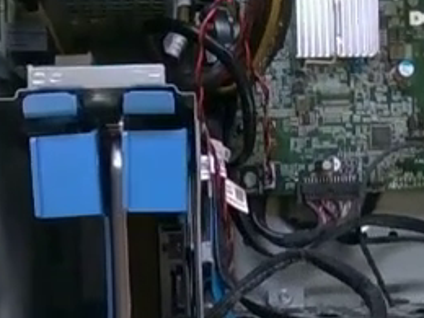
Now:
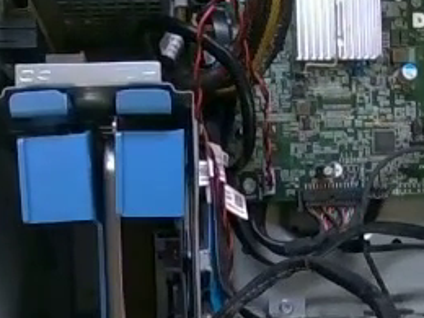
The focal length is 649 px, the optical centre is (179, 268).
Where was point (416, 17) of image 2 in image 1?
[413, 15]
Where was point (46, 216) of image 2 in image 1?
[57, 211]
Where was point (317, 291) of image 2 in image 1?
[314, 281]
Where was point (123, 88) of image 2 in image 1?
[129, 90]
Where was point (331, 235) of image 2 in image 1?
[329, 228]
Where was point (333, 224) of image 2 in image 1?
[331, 216]
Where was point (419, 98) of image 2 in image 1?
[416, 94]
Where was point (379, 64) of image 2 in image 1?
[376, 61]
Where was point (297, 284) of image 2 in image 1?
[294, 275]
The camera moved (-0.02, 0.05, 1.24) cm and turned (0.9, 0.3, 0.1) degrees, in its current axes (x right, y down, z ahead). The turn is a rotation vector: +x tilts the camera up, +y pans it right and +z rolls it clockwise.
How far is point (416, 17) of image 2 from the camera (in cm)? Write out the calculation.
Match in image 1: (413, 15)
Lens distortion: small
Without the rotation = (413, 15) rotated by (-0.9, -0.3, -0.1) degrees = (407, 27)
Shift in y = 27 − 17 = 10 px
Pixels from centre = 27 − 268 = -241 px
Depth = (focal length × move down − pixels from centre × move ahead) ÷ shift = (649 × 0.05 − (-241) × 1.24) ÷ 10 = (32.45 − (-298.84)) ÷ 10 = 331.29 ÷ 10 = 33.1 cm
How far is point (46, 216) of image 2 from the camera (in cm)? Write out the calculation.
Match in image 1: (57, 211)
Lens distortion: small
Without the rotation = (57, 211) rotated by (-0.9, -0.3, -0.1) degrees = (54, 221)
Shift in x = 54 − 46 = 8 px, too small to triangulate
Depth by eye ≈ 19.6 cm
